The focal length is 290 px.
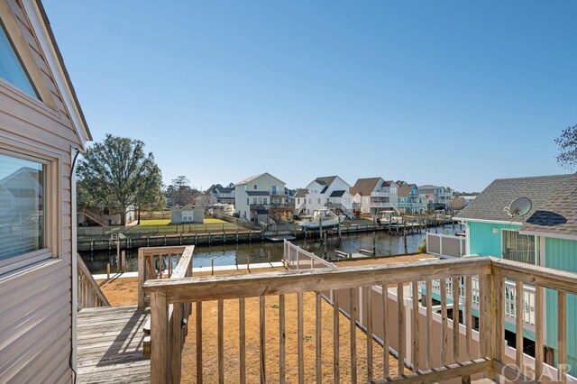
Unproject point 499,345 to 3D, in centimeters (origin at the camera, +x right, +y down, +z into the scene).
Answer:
(158, 115, 216)

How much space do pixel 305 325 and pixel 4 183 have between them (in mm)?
5571

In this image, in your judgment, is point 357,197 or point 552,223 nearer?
point 552,223

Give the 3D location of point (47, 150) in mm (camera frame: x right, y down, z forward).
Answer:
(-2272, -386, 2719)

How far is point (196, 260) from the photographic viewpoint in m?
22.7

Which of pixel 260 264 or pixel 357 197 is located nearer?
pixel 260 264

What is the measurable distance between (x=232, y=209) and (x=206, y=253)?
33544 mm

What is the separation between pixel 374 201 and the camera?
171 ft

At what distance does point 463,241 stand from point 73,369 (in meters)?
13.3

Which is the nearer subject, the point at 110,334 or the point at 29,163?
the point at 29,163

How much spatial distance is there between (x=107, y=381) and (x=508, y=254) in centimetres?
1088

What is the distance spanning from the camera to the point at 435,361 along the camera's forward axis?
4793mm

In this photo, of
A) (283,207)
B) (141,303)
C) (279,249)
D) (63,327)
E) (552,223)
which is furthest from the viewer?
(283,207)

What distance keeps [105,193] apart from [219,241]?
15.2m

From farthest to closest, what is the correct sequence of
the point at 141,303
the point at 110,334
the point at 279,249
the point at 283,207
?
1. the point at 283,207
2. the point at 279,249
3. the point at 141,303
4. the point at 110,334

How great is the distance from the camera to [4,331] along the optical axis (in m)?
2.03

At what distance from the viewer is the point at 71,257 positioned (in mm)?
3219

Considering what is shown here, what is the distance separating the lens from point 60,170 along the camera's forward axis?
2973 mm

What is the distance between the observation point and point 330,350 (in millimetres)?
5148

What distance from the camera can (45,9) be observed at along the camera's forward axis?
274cm

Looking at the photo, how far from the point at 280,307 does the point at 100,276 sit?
39.1 ft

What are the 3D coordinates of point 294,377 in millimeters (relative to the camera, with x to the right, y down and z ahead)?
(89, 2826, 4402)

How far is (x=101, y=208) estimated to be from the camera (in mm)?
32781
